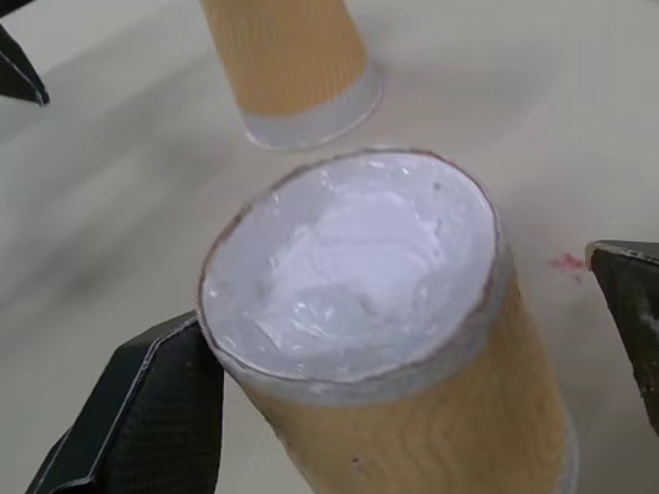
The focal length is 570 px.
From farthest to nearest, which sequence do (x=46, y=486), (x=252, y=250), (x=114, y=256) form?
(x=114, y=256) > (x=252, y=250) > (x=46, y=486)

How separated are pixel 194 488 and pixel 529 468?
5.8 cm

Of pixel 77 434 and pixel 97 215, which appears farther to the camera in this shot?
pixel 97 215

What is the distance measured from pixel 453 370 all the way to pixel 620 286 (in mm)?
31

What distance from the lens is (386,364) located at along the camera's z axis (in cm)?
7.8

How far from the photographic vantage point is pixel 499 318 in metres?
0.083

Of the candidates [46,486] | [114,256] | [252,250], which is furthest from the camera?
[114,256]

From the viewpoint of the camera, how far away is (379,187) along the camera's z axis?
9.5 centimetres

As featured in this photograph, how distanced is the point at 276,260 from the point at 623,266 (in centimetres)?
5.4

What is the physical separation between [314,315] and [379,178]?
0.083 ft

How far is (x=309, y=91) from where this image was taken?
248 mm

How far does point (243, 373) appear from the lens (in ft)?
0.281

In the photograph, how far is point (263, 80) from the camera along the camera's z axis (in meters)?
0.247

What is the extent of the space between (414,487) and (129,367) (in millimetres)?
48

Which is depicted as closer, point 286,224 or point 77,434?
point 77,434

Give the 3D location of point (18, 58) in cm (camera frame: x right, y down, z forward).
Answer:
(-9.6, -5.8, 18.0)

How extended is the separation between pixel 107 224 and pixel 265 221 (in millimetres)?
183

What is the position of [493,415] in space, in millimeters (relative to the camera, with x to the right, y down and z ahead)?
(26, 26, 88)

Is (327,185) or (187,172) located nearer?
(327,185)

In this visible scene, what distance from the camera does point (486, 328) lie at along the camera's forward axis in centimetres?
8.2

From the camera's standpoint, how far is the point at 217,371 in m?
0.093

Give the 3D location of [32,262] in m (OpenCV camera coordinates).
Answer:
(-0.129, 0.007, 0.252)

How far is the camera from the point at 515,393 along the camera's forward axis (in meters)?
0.090
